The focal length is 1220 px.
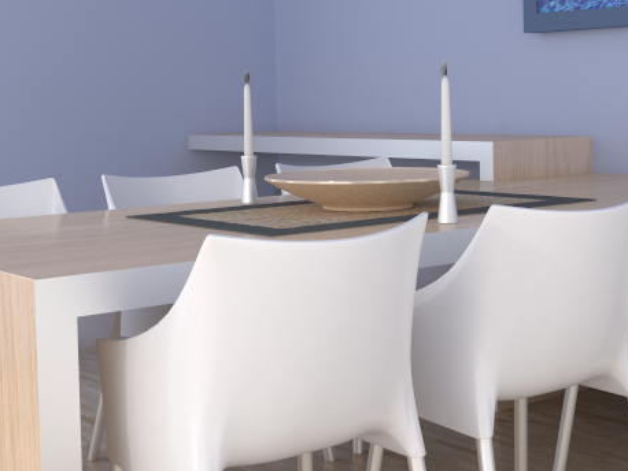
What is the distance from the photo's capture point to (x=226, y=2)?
5233 mm

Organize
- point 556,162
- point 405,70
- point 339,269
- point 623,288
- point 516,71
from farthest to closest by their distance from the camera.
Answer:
point 405,70 > point 516,71 > point 556,162 > point 623,288 > point 339,269

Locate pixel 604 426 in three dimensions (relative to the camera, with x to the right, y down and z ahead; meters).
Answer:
(0.86, 0.56, 3.60)

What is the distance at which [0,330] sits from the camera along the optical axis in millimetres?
2040

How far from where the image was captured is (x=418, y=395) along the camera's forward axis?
7.76ft

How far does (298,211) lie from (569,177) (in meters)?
1.25

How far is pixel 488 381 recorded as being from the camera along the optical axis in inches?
88.2

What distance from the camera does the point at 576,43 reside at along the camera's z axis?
4.00m

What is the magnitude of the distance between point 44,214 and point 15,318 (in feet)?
4.21

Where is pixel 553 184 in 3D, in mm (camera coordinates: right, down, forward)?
(704, -151, 3551)

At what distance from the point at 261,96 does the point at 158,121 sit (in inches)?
20.7

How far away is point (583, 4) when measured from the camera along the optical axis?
3868mm

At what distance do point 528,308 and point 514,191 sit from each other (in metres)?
1.15

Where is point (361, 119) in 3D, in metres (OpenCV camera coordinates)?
(0.19, -0.47, 4.96)

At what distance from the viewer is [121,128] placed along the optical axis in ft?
16.4

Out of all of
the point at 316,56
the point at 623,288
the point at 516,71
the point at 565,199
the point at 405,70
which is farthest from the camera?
the point at 316,56

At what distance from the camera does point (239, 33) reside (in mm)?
5284

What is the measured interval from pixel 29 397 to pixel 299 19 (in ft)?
11.5

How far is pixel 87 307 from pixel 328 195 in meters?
0.90

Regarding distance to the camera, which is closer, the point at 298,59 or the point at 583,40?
the point at 583,40

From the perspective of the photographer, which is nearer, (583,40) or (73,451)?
(73,451)

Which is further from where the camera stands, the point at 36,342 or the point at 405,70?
the point at 405,70

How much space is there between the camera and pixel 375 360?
2008 mm
